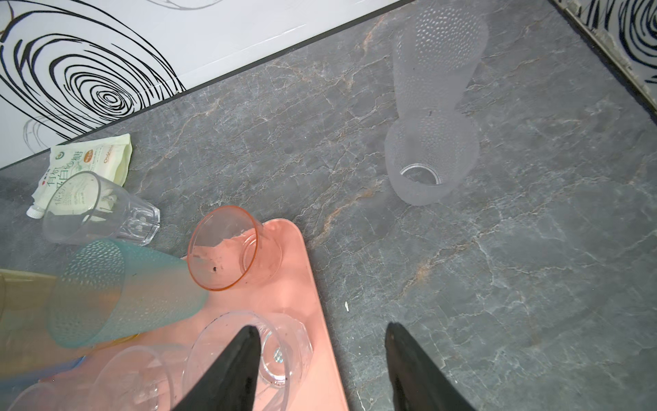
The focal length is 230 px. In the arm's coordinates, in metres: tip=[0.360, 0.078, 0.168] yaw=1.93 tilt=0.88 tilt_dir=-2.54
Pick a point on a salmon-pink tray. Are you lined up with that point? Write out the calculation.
Salmon-pink tray: pixel (288, 294)
Going straight down, the gripper lands at: (362, 314)
Offset right in the picture ≈ -0.081 m
Offset up in the picture ≈ 0.019 m
Picture right, in the arm's axes = (cos(yaw), sin(yaw)) = (cos(1.93), sin(1.93)) = (-0.352, 0.936)
Picture up, in the arm's axes = (-sin(yaw), cos(yaw)) = (-0.936, -0.352)
Move = offset right × picture right + offset up × picture up = -0.081 × (-0.352, 0.936) + 0.019 × (-0.936, -0.352) = (0.011, -0.083) m
Target = tip + move = (0.360, 0.078) + (0.011, -0.083) = (0.371, -0.005) m
Distance to move = √(0.011² + (-0.083)²) = 0.084 m
Lined up (within 0.02 m)? 0.084 ≥ 0.02, so no
